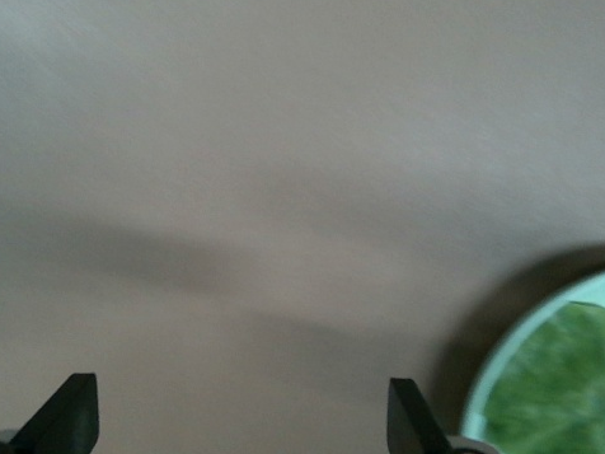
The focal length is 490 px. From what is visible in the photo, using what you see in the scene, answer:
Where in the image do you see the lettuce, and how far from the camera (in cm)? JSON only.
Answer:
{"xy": [581, 394], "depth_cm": 26.3}

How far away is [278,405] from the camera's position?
274mm

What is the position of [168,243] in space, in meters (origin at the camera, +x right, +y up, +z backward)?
(-0.069, -0.008, -0.250)

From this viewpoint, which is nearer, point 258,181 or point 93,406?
point 93,406

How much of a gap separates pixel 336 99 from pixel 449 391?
0.566 feet

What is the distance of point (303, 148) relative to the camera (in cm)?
24.6

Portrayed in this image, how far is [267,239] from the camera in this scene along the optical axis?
0.254 metres

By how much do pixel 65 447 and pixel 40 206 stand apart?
15.0 cm

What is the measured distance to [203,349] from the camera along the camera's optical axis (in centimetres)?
26.3

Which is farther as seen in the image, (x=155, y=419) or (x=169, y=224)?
(x=155, y=419)

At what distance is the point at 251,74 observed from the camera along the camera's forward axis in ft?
0.776

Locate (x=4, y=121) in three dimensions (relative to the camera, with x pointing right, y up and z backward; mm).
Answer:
(-145, 51, -229)

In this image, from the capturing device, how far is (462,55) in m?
0.245

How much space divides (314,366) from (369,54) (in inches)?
6.52

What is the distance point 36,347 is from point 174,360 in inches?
2.89

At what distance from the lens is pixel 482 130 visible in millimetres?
254

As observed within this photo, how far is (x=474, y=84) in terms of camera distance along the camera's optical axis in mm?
249

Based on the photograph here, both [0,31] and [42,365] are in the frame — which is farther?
[42,365]
